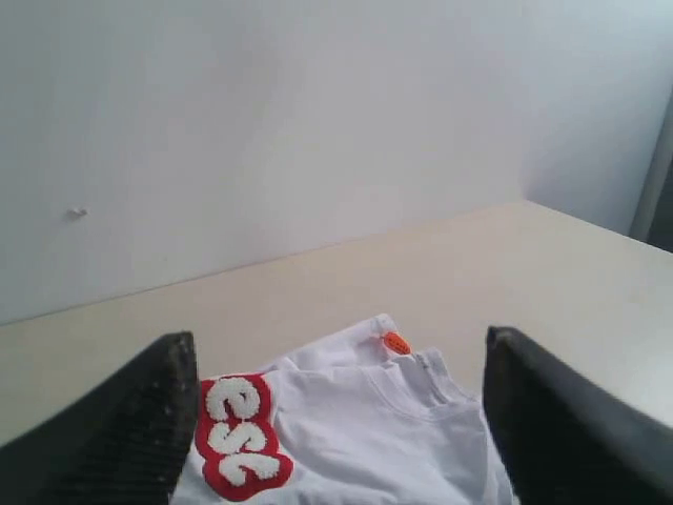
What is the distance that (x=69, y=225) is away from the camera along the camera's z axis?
2.010ft

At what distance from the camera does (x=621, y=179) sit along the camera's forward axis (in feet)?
4.350

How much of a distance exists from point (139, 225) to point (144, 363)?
59.9cm

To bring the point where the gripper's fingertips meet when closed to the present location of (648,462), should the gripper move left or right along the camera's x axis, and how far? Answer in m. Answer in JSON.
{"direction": "right", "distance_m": 0.038}

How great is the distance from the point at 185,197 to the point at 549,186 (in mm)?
817

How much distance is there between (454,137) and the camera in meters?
0.913

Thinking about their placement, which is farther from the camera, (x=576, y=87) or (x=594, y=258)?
(x=576, y=87)

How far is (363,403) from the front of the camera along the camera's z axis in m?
0.484

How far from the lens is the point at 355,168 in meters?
0.816

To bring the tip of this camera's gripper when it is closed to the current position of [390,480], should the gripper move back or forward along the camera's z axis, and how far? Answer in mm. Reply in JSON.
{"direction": "forward", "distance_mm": 271}

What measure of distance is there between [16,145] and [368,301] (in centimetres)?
44.7

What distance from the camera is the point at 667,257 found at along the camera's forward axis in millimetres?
870

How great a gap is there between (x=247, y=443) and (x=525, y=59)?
81.2cm

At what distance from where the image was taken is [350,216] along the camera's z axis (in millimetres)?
849

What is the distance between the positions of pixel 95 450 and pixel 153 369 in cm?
2.4

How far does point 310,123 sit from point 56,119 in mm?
320

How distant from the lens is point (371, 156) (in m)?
0.823

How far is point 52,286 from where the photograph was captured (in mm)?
628

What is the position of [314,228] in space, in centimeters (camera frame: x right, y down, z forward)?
(-3.1, -0.1, 81.7)

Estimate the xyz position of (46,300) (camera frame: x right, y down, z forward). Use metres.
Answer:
(-0.347, 0.086, 0.632)

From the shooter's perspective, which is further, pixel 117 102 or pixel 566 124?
pixel 566 124

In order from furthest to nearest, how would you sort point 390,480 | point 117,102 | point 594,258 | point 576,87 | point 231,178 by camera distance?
point 576,87 > point 594,258 > point 231,178 > point 117,102 > point 390,480

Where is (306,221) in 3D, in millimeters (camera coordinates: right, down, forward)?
(-43, -12, 802)

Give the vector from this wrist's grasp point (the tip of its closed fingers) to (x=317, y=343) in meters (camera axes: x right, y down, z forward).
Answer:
(-0.020, 0.090, 0.432)

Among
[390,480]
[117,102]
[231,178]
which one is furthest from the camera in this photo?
[231,178]

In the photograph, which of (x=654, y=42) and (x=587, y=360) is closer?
(x=587, y=360)

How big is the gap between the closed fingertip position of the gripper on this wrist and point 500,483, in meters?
0.348
